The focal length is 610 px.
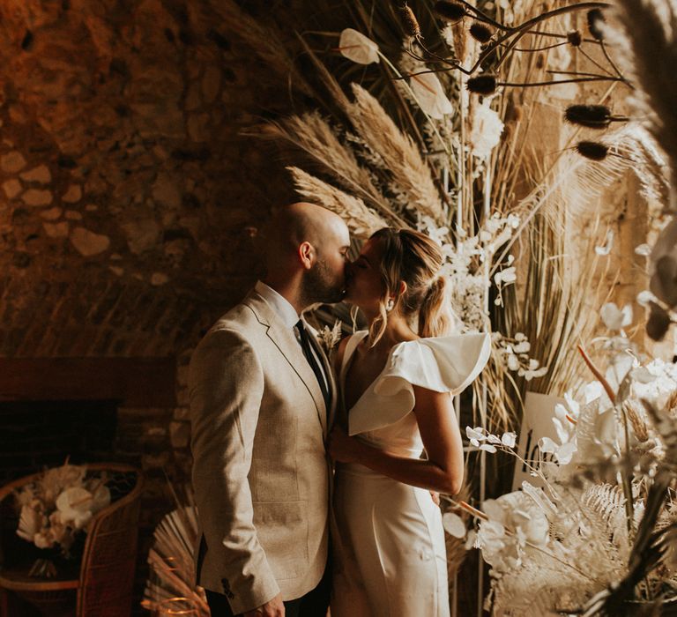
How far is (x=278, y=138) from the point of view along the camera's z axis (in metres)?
2.55

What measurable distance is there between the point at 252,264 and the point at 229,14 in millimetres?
1116

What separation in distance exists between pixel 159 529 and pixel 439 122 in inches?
73.3

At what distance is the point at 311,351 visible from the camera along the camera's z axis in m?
1.59

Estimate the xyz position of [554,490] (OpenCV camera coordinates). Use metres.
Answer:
(0.30, 0.25, 0.84)

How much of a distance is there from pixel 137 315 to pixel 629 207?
6.99 feet

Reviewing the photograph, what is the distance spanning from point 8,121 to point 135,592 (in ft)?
7.55

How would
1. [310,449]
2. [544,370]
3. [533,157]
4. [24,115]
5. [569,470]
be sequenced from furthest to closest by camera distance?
[24,115], [533,157], [544,370], [310,449], [569,470]

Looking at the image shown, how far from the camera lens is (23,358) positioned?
2.76 meters

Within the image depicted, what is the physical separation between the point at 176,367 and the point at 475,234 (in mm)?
1543

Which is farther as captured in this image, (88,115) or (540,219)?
(88,115)

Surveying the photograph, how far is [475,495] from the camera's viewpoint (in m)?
2.31

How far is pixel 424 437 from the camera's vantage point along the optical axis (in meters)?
1.46

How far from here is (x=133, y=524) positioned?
8.21 ft

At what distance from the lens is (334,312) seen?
2342 mm

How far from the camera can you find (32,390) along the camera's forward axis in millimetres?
2797

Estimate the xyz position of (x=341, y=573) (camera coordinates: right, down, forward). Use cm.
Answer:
(1, 68, 156)

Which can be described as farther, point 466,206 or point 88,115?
point 88,115

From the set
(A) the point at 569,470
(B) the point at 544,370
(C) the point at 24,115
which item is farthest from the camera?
(C) the point at 24,115

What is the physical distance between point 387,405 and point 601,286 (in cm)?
111

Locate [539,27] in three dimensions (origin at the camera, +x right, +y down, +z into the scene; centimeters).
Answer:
(69, -96, 209)

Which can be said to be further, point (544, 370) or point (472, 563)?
point (472, 563)

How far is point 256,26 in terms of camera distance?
8.45 feet
